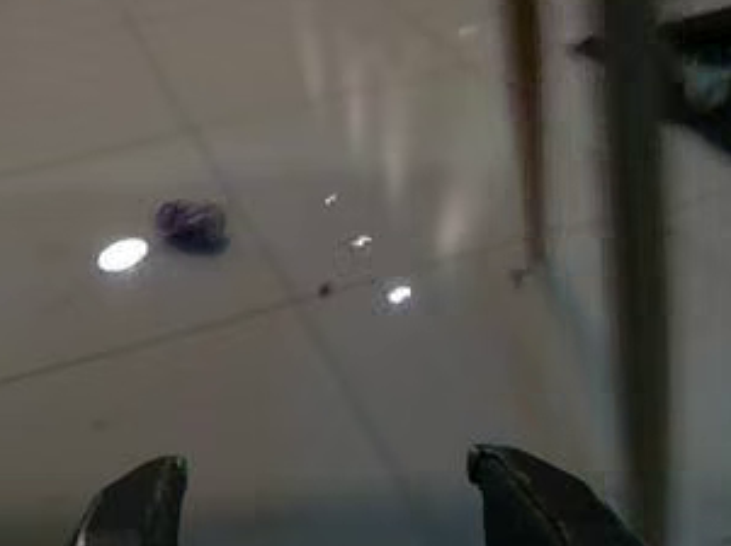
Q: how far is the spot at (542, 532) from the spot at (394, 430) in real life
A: about 1035 millimeters
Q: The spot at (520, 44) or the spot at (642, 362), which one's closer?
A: the spot at (642, 362)
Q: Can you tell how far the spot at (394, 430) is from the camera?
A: about 1114 millimeters
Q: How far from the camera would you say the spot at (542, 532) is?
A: about 91 millimeters
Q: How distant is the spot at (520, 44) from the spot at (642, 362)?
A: about 481 millimeters
